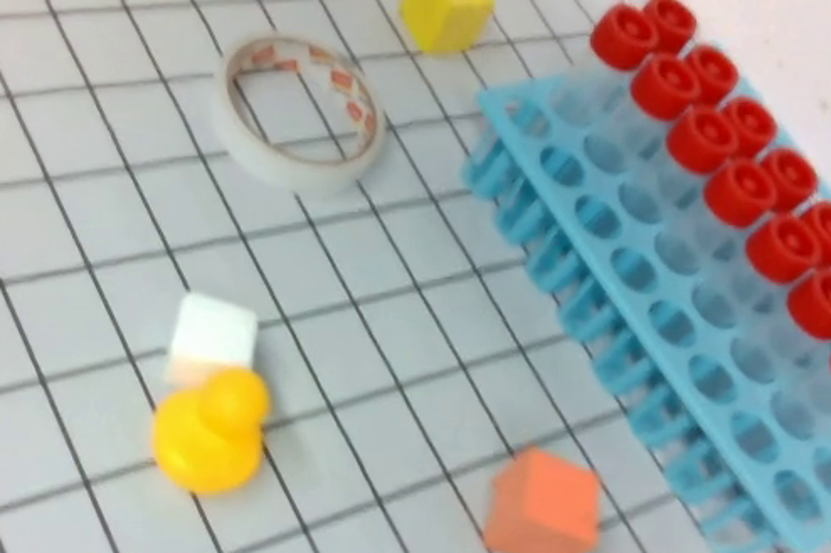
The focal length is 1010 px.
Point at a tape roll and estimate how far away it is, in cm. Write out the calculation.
Position in the image: (288, 54)
Opposite edges: (216, 85), (381, 147)
Span in pixels = √((381 − 216)² + (147 − 85)²) = 176 px
Actual span ≈ 9.0 cm
Distance from the camera = focal length × actual span / span in pixels = 1010 × 9.0 / 176 = 51.6 cm
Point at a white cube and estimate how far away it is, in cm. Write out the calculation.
Position in the image: (216, 331)
Opposite edges: (173, 337), (252, 352)
Span in pixels = √((252 − 173)² + (352 − 337)²) = 80 px
Actual span ≈ 3.5 cm
Distance from the camera = focal length × actual span / span in pixels = 1010 × 3.5 / 80 = 44.2 cm
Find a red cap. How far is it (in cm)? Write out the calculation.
Position in the image: (739, 194)
Opposite edges: (719, 173), (760, 214)
Span in pixels = √((760 − 719)² + (214 − 173)²) = 58 px
Actual span ≈ 2.7 cm
Distance from the camera = focal length × actual span / span in pixels = 1010 × 2.7 / 58 = 47.0 cm
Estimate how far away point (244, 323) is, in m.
0.44
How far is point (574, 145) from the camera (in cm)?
52.3
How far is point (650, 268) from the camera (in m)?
0.51
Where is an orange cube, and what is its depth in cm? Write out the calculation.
Position in the image: (542, 525)
Opposite edges: (495, 491), (597, 532)
Span in pixels = √((597 − 495)² + (532 − 491)²) = 110 px
Actual span ≈ 4.7 cm
Distance from the camera = focal length × actual span / span in pixels = 1010 × 4.7 / 110 = 43.2 cm
